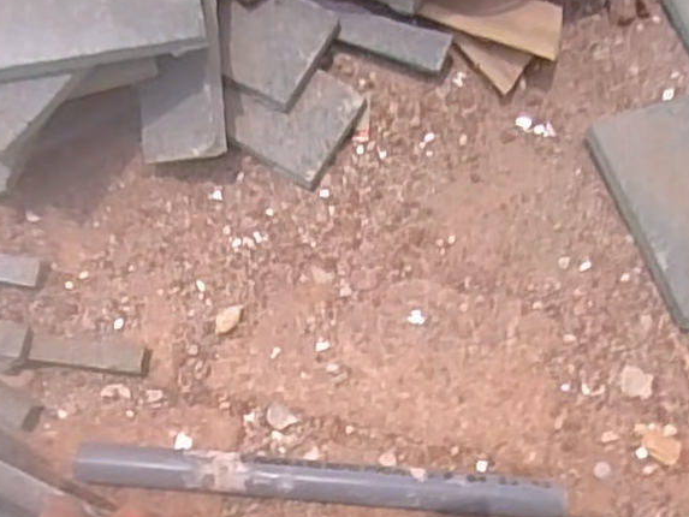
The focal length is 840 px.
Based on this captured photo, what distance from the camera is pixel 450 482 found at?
0.462 metres

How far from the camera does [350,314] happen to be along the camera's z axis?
1.675 ft

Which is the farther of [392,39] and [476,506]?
[392,39]

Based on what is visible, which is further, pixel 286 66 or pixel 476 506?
pixel 286 66

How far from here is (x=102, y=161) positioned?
1.784ft

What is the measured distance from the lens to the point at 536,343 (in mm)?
501

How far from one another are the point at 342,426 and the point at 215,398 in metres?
0.076

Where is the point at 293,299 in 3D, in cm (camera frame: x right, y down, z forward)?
(-3.1, 2.5, 51.3)

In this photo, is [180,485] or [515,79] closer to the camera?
[180,485]

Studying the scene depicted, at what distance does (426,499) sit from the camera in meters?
0.461

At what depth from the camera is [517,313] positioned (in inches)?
20.07

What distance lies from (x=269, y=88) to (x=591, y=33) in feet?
0.727

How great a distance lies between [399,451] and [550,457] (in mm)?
87

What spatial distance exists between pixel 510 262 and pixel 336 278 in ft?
0.359

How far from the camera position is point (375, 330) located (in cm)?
50.7

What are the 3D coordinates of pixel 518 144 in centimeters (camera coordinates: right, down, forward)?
(11.3, -7.4, 54.3)

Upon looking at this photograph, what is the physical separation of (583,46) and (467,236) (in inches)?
6.20

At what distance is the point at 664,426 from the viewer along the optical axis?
19.37 inches

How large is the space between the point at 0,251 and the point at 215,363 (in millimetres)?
149

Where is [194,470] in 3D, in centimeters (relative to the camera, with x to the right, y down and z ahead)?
(-8.2, 11.7, 46.3)

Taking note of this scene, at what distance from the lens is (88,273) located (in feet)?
1.706
